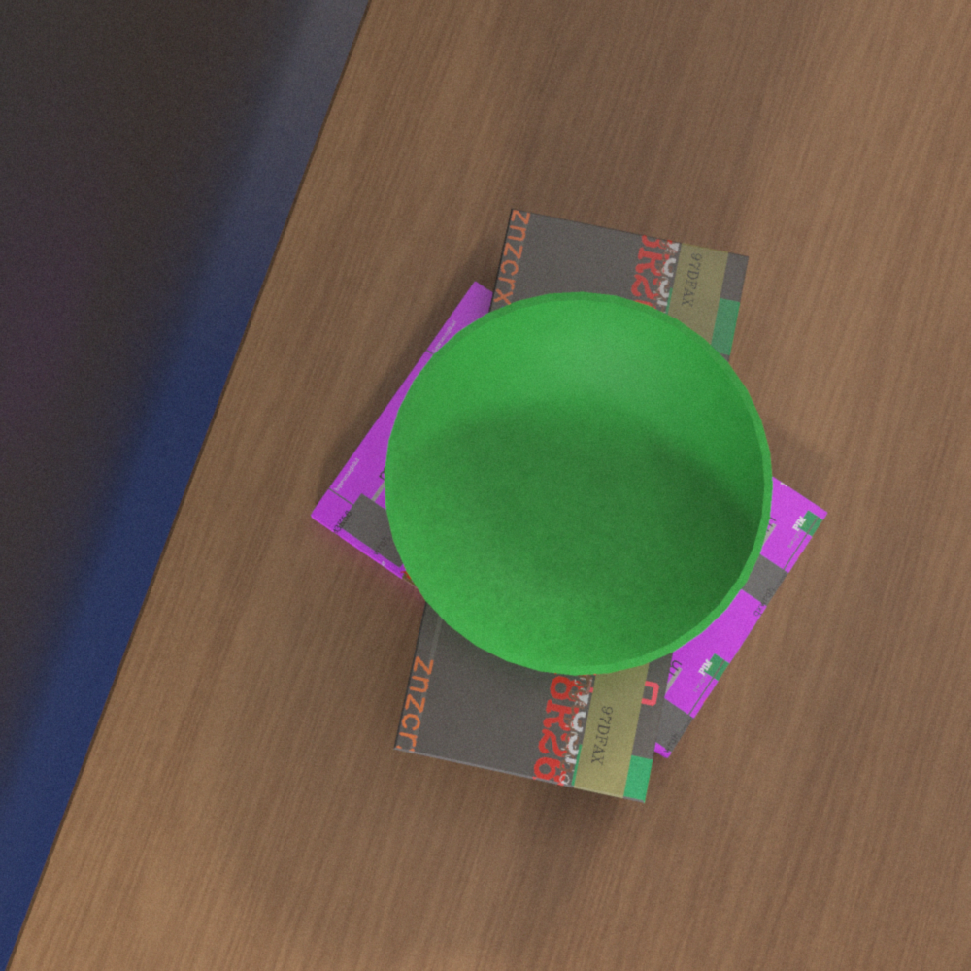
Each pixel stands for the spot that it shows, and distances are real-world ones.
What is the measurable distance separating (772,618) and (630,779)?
0.357 ft

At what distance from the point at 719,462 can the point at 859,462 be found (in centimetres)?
10.6

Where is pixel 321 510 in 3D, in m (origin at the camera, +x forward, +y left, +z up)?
(0.660, 0.067, -0.010)

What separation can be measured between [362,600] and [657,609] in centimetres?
13.7

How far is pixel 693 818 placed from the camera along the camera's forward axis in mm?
649

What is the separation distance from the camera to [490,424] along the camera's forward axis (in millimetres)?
608

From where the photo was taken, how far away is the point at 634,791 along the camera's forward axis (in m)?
0.593

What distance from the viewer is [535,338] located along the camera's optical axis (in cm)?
59.8

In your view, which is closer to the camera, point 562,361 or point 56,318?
point 56,318

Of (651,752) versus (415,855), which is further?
(415,855)

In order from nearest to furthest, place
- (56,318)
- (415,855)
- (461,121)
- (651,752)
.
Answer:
(56,318), (651,752), (415,855), (461,121)

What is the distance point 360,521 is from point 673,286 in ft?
0.519

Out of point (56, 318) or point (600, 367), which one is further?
point (600, 367)

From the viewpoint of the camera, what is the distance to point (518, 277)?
62.5 cm

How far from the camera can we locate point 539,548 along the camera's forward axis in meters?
0.604

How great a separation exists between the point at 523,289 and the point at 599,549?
106mm

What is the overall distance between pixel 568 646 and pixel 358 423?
0.502ft

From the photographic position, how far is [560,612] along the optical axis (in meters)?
0.594

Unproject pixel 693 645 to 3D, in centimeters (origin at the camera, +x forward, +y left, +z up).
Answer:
(65.2, -8.4, -6.5)

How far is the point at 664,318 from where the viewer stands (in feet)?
1.912

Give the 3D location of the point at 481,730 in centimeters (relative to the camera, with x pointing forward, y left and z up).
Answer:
(59.6, 0.2, -9.1)

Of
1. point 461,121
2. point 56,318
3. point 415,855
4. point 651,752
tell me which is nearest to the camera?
point 56,318

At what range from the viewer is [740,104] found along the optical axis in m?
0.700
